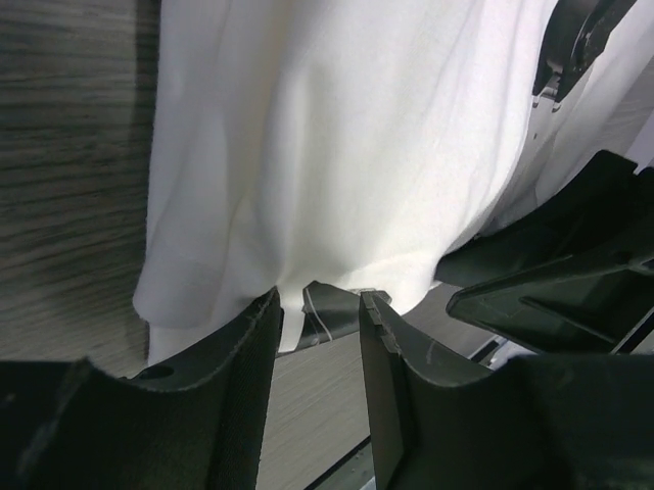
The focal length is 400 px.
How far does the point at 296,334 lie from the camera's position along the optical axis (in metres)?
0.160

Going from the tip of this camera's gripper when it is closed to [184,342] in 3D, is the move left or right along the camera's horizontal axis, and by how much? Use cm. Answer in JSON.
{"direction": "left", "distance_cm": 4.2}

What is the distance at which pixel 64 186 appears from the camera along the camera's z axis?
85 mm

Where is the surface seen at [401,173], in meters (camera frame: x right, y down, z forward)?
(0.028, -0.028, 0.153)

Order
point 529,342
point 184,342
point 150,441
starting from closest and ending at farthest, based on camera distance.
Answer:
1. point 150,441
2. point 184,342
3. point 529,342

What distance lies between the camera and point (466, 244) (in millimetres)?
242

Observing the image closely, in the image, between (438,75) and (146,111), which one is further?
(438,75)

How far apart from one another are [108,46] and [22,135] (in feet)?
0.077

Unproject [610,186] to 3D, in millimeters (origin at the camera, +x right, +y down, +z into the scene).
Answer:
(158, -34, 221)

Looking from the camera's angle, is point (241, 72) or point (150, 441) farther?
point (241, 72)

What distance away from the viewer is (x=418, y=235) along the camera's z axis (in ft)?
0.604

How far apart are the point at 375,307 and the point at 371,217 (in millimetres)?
47

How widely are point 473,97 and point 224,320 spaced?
0.127 meters

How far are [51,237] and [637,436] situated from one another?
105 mm

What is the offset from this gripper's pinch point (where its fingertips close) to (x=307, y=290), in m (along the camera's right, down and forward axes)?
(-0.005, -0.002, 0.006)

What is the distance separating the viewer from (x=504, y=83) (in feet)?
0.540

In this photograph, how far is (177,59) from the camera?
85 mm

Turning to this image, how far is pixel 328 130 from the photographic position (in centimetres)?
12.0

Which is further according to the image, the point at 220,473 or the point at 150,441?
the point at 220,473

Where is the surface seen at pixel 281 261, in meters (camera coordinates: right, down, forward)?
(-0.016, 0.005, 0.135)

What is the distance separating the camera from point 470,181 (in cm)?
18.6

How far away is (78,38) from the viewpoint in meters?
0.073

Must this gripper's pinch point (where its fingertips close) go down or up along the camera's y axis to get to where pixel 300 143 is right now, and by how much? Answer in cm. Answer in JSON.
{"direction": "up", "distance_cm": 4.8}

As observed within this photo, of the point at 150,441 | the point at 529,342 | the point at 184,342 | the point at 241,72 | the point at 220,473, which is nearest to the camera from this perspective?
the point at 150,441

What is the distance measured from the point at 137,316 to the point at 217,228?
0.036 m

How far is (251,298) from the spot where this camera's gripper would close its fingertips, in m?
0.027
